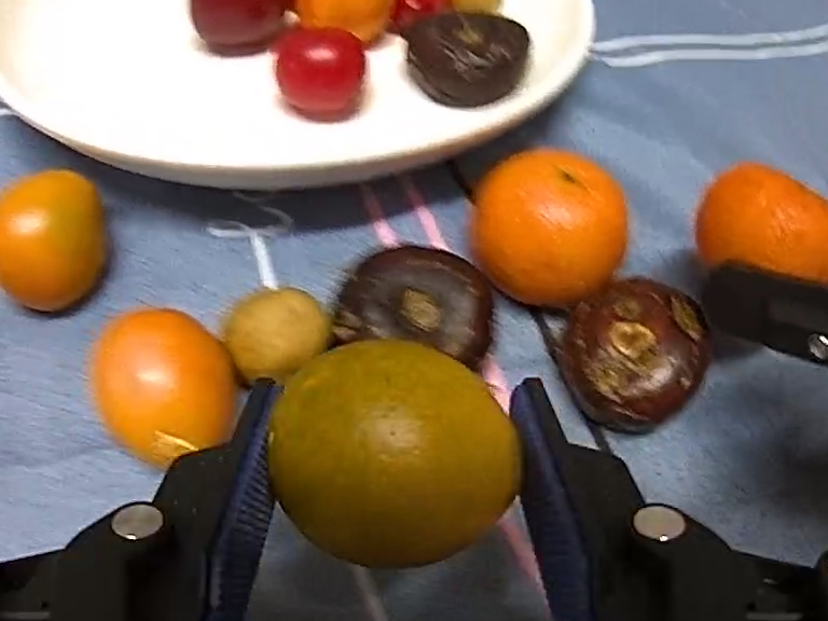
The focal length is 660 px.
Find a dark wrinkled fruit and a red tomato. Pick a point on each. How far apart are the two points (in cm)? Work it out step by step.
Dark wrinkled fruit: pixel (408, 290), depth ≈ 16.9 cm
Red tomato: pixel (318, 67), depth ≈ 21.3 cm
Difference across the image ≈ 7.5 cm
Depth difference = 21.3 − 16.9 = 4.4 cm
Total distance = √(difference across the image² + depth difference²) = √(7.5² + 4.4²) = 8.7 cm
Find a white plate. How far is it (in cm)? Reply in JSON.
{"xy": [84, 38], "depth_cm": 25.1}
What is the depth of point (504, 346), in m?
0.180
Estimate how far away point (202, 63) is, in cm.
24.7
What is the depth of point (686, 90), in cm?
26.8
